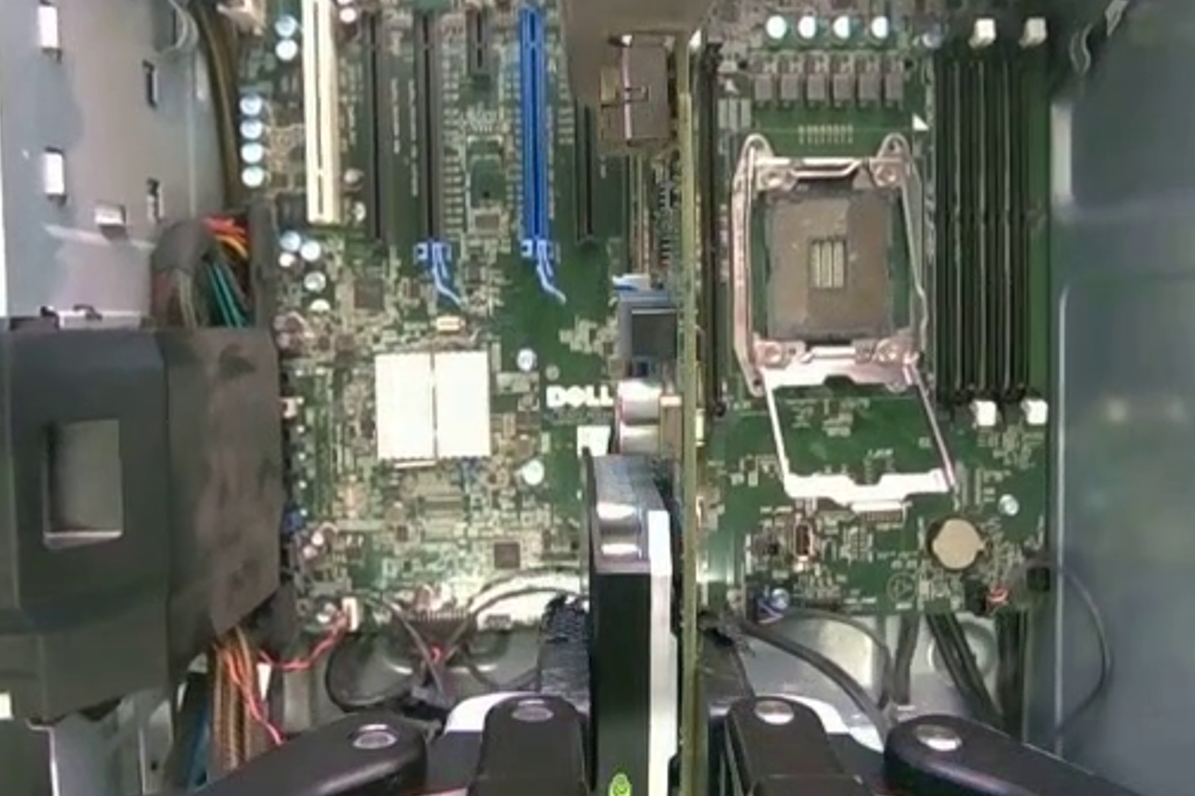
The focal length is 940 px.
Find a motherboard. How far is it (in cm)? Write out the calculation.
Position in the image: (476, 326)
Endpoints: (281, 239), (1043, 221)
Apparent size = sqrt((1043 - 281)^2 + (239 - 221)^2) = 762 px
Real size ≈ 30.2 cm
Depth = focal length * real size / apparent size = 940 * 30.2 / 762 = 37.3 cm
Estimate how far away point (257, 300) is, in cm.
34.7
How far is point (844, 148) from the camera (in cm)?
37.2
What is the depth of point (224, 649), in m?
0.30
